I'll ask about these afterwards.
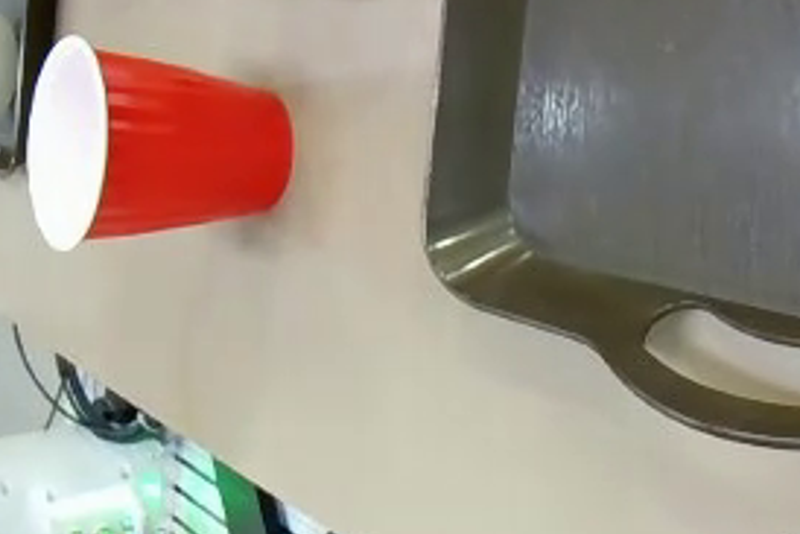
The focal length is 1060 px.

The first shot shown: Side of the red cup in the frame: left.
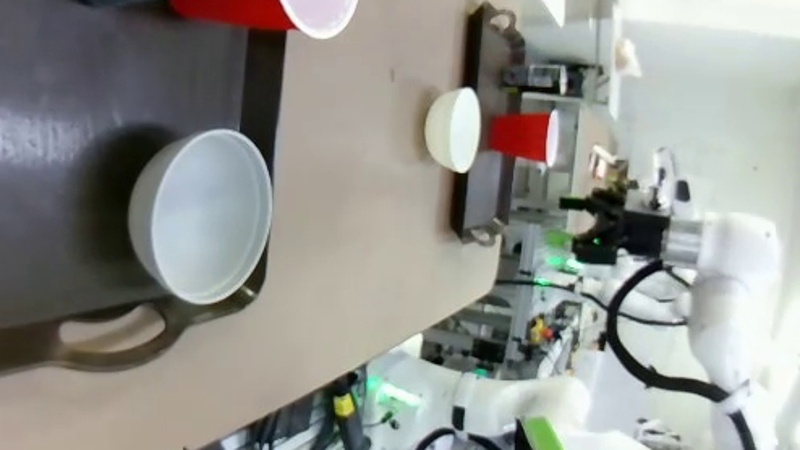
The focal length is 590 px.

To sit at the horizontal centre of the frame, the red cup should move left.
